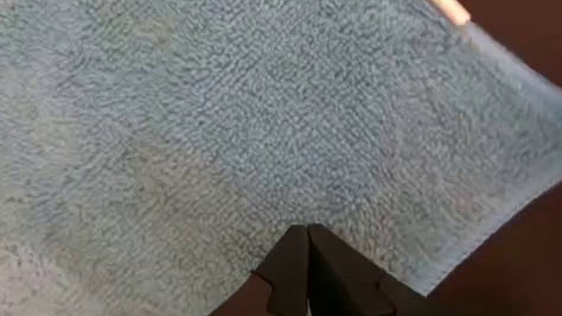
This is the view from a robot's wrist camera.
The spot at column 276, row 299 lies at roughly 0.062 metres from the camera.
The spot at column 397, row 109 lies at roughly 0.117 metres from the camera.
The spot at column 261, row 182 lies at roughly 0.115 metres from the camera.
